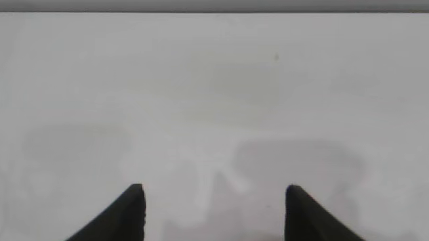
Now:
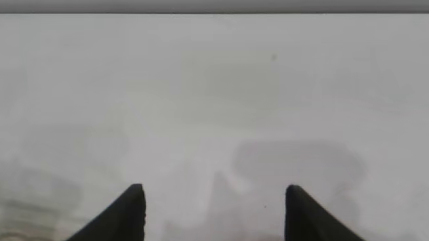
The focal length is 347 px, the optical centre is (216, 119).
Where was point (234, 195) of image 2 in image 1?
[234, 195]
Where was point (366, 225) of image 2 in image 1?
[366, 224]
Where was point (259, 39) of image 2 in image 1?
[260, 39]
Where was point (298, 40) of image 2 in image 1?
[298, 40]
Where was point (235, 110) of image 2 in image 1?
[235, 110]
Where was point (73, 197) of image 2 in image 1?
[73, 197]
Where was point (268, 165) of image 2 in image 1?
[269, 165]
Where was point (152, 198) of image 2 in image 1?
[153, 197]
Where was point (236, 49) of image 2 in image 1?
[237, 49]
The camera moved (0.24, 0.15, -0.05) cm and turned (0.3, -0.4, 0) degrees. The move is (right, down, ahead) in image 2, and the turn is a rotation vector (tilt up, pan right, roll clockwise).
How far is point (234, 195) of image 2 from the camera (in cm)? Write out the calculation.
In image 1: (234, 195)
Lens distortion: small
Without the rotation = (234, 195) rotated by (-0.3, 0.4, 0) degrees = (236, 197)
Shift in x = 236 - 234 = 2 px, too small to triangulate
Estimated depth ≈ 27.7 cm
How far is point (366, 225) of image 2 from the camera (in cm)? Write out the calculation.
In image 1: (366, 224)
Lens distortion: small
Without the rotation = (366, 224) rotated by (-0.3, 0.4, 0) degrees = (369, 226)
Shift in x = 369 - 366 = 3 px, too small to triangulate
Estimated depth ≈ 25.0 cm
